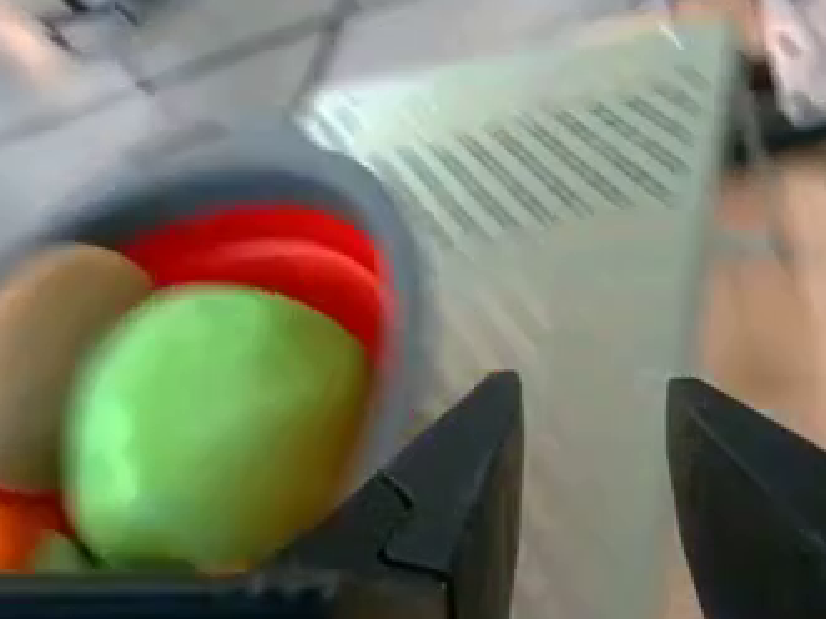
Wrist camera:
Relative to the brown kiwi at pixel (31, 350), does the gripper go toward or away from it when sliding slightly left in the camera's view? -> toward
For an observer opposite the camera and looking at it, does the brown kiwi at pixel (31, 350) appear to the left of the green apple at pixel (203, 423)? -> no
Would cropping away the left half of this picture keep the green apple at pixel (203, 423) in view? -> no
